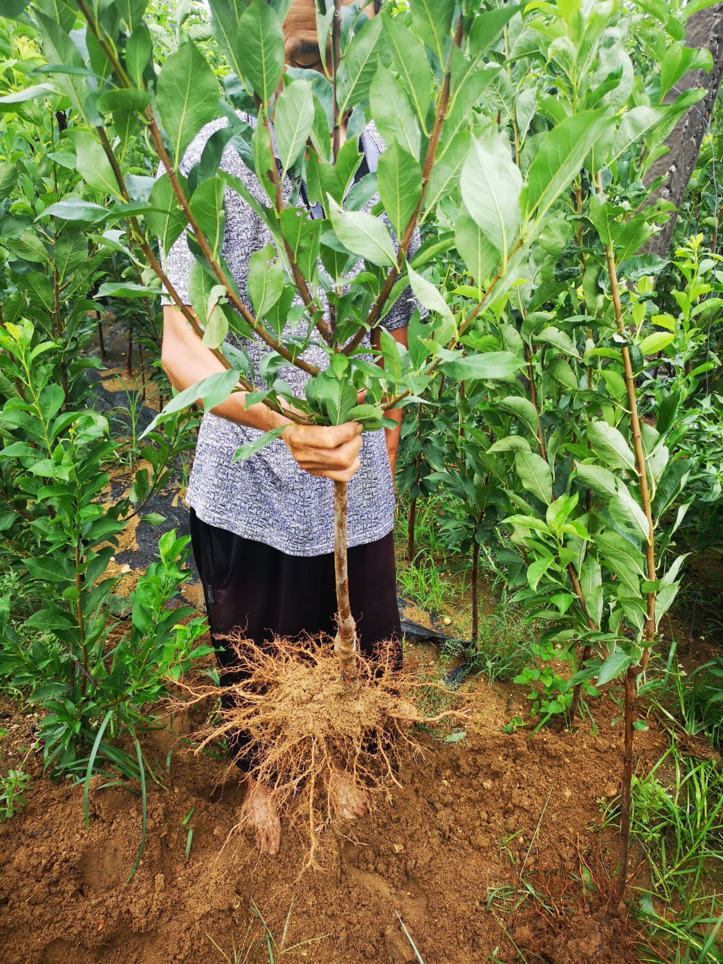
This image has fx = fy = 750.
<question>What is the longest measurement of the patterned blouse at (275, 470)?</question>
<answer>79 cm</answer>
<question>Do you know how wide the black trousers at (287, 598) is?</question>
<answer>37 cm</answer>
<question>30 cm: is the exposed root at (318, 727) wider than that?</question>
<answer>yes</answer>
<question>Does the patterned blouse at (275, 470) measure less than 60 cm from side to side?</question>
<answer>yes</answer>
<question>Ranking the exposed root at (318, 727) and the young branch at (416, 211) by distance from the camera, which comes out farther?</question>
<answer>the exposed root</answer>
